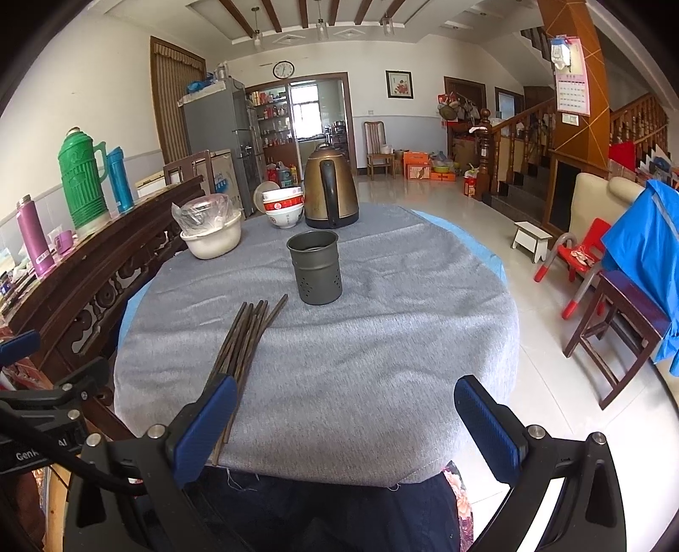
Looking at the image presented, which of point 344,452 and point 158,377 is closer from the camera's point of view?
point 344,452

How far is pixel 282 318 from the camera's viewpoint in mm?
413

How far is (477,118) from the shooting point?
3.828 m

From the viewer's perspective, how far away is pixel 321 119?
12.900ft

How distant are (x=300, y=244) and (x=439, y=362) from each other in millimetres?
285

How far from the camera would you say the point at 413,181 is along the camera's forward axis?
147.76 inches

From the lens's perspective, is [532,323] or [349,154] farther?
[349,154]

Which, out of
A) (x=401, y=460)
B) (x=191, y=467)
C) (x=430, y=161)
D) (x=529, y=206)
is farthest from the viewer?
(x=430, y=161)

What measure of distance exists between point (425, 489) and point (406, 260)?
41.5cm

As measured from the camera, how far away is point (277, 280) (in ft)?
1.663

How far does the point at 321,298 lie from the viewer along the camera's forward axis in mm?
420

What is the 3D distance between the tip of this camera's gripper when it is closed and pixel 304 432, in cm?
16.6

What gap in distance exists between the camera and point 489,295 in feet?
1.286

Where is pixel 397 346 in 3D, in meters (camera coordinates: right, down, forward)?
(0.072, 0.063, 0.340)

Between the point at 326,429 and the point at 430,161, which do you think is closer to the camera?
the point at 326,429

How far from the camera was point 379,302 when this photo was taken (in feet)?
1.370

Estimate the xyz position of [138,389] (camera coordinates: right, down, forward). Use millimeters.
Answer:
(-312, 137, 290)

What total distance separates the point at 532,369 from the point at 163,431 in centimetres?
126.7

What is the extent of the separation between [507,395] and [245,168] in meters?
3.212

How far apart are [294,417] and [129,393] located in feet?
0.907

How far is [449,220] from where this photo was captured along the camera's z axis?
2.335 meters

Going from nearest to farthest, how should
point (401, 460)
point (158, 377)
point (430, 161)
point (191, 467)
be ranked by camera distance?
1. point (191, 467)
2. point (401, 460)
3. point (158, 377)
4. point (430, 161)

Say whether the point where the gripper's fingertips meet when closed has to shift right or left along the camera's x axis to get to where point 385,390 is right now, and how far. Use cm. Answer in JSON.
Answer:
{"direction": "right", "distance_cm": 4.7}

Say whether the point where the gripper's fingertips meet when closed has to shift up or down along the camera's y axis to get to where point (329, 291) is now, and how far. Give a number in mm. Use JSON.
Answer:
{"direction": "up", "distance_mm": 50}

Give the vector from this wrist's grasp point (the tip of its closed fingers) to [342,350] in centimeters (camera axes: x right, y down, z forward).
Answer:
(-0.3, 3.1, 21.8)

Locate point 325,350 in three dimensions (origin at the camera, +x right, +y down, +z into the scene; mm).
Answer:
(-25, 68, 350)

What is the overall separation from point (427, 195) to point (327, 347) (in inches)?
127.30
